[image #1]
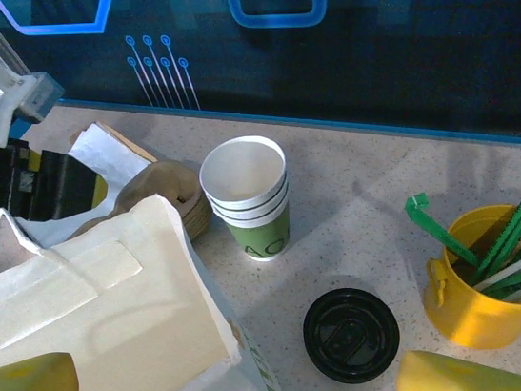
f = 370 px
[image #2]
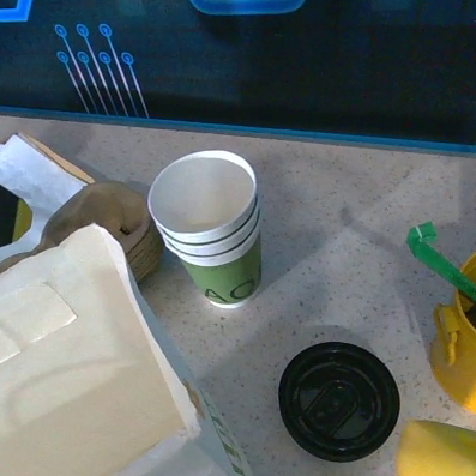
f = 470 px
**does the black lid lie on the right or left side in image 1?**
right

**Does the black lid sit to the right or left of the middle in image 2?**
right

